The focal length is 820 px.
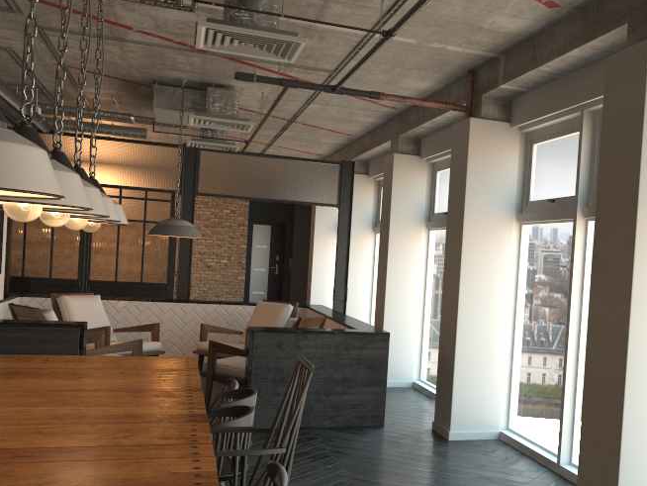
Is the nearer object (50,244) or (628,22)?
(628,22)

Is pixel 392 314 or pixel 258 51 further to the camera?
pixel 392 314

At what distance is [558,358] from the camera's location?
596 centimetres

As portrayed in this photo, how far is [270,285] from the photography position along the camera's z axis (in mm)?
18619

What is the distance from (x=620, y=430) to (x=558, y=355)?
202 cm

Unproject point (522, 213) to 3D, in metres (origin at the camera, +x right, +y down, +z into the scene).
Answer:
(1.67, -0.26, 6.84)

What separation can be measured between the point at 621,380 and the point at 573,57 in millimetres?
2338

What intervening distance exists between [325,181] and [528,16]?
6.30m

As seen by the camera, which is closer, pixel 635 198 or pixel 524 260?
pixel 635 198

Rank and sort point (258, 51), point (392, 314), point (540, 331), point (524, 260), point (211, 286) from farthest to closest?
point (211, 286) > point (392, 314) > point (524, 260) > point (540, 331) > point (258, 51)

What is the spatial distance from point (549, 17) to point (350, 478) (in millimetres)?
3291

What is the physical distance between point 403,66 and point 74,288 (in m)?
6.54

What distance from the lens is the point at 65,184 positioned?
259 cm

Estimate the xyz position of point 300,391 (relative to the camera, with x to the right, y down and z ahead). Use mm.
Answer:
(-85, 615, 3504)

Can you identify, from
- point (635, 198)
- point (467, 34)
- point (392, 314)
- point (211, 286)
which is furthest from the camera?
point (211, 286)

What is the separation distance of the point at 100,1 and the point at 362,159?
7743 mm

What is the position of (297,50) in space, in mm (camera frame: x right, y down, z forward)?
(-136, -1181, 5354)

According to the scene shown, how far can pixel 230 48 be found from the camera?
5491 mm

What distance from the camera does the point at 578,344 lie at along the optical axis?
18.4 ft

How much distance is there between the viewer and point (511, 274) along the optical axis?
6835 millimetres

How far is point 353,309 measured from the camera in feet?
40.3

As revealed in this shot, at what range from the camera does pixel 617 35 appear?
15.3 ft

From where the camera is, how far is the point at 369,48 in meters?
6.63
